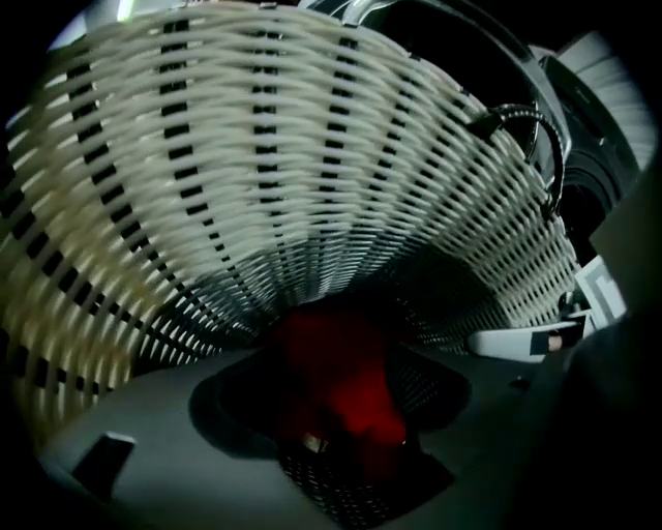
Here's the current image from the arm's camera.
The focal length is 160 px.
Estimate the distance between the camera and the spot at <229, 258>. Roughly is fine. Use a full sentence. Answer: The spot at <229, 258> is at a depth of 4 in.
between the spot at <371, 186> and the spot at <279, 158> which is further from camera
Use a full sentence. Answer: Measured from the camera, the farther of the spot at <371, 186> and the spot at <279, 158> is the spot at <371, 186>.
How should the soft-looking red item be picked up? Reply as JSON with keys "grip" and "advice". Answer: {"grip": "gentle pinch", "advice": "Close the jaws on the red item and lift it slowly, keeping clear of the woven sides."}
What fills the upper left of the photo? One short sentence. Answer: It is the pale woven side of a basket.
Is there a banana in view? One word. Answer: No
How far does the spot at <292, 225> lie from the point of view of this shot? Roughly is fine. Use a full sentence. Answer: The distance between the camera and the spot at <292, 225> comes out to 4 in.
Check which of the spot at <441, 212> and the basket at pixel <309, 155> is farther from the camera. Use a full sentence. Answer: As for the spot at <441, 212> and the basket at pixel <309, 155>, the farther away is the spot at <441, 212>.
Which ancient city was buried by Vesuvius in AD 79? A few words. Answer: Pompeii, in Roman Italy
